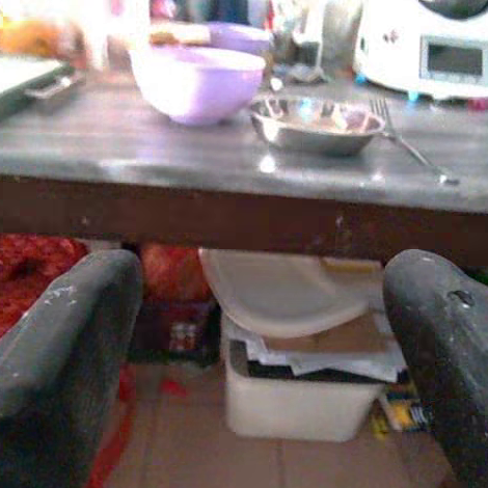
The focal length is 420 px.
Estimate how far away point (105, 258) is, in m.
0.089
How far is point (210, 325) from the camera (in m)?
1.041
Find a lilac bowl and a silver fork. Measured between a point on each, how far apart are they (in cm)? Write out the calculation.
Lilac bowl: at (195, 85), depth ≈ 38.9 cm
Silver fork: at (418, 156), depth ≈ 41.7 cm
Gap across the image ≈ 22.8 cm
Depth gap = 41.7 - 38.9 = 2.8 cm
Distance = √(gap across the image² + depth gap²) = √(22.8² + 2.8²) = 23.0 cm
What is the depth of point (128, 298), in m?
0.088
